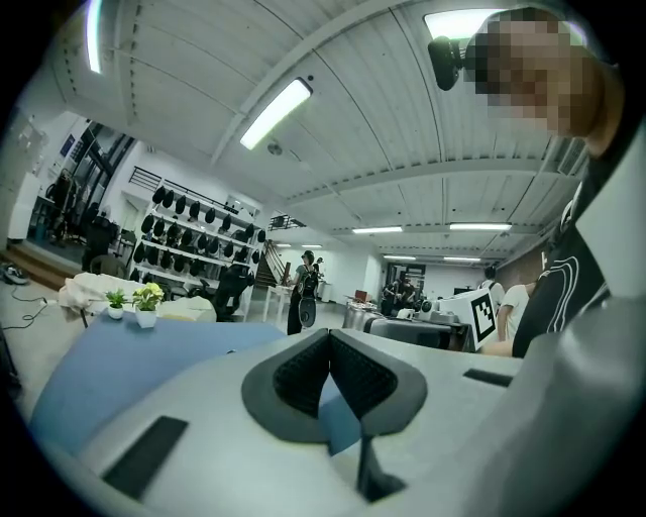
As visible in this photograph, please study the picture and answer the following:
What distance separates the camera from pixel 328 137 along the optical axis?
1710 millimetres

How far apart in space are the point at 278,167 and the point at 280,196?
107.5 centimetres

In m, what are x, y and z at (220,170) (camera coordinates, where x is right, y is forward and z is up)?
(-2.097, 2.454, 1.734)

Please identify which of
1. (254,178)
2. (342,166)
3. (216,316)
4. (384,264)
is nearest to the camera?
(216,316)

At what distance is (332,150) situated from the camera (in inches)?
76.19

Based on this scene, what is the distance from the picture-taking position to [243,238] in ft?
8.416

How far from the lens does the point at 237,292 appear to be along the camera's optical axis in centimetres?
197.8

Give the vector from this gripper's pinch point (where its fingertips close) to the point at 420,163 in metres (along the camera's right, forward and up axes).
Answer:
(1.324, 1.624, 1.367)

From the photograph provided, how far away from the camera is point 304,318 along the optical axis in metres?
1.956

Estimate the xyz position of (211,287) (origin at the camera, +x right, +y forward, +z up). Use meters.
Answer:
(-1.727, 1.974, -0.467)

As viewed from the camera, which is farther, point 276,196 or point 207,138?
point 276,196

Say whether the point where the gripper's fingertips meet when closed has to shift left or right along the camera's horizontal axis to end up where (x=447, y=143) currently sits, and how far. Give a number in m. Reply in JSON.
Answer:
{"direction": "right", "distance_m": 1.464}

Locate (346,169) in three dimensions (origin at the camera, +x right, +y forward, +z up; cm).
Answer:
(34.6, 225.5, 141.8)

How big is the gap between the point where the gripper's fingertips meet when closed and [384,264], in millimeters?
5697

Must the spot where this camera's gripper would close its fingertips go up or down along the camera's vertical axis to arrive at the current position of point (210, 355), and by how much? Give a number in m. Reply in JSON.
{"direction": "down", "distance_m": 0.253}

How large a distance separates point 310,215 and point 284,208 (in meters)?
0.884

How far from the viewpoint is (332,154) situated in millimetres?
2006

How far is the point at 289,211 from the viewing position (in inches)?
151.56

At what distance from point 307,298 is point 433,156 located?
2575 mm

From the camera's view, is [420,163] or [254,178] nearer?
[420,163]

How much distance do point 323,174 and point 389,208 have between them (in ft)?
5.289

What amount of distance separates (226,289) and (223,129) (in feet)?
7.677

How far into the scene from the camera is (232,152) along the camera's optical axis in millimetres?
2144

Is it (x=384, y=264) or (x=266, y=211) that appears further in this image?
(x=384, y=264)

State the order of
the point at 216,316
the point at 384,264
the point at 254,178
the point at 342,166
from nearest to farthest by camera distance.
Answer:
the point at 216,316, the point at 342,166, the point at 254,178, the point at 384,264

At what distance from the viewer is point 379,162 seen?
1.949 meters

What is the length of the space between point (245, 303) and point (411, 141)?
12.373 ft
